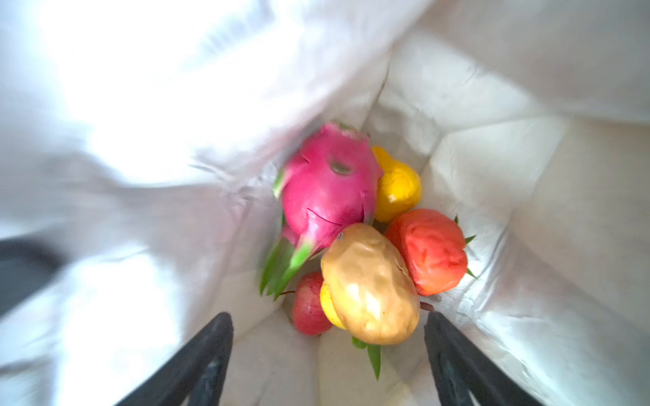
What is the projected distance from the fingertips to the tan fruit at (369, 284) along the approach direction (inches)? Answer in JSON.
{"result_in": 1.9}

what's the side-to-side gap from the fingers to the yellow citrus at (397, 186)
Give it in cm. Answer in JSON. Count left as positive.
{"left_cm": -6.9}

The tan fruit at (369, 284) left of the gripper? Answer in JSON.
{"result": false}

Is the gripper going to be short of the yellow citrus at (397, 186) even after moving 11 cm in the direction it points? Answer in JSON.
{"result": true}

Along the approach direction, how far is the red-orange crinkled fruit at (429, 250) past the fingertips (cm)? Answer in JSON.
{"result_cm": 8.1}

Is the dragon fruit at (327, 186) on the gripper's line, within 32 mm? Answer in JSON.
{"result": true}

